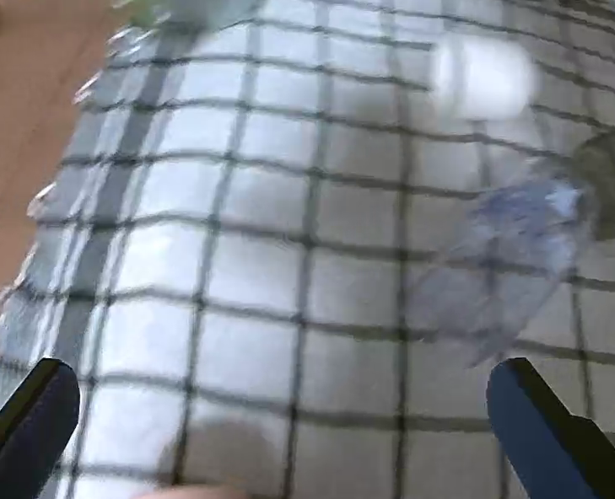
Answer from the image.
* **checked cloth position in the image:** (288, 236)
